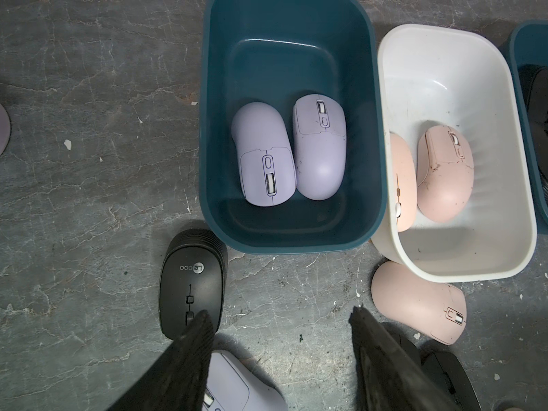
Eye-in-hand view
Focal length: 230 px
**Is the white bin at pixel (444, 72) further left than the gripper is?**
nope

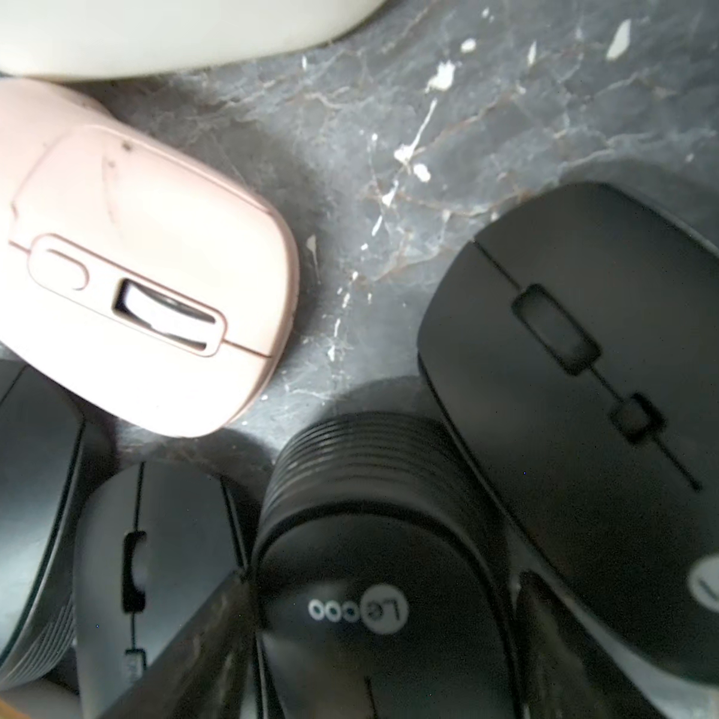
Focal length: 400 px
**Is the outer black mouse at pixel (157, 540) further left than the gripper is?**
yep

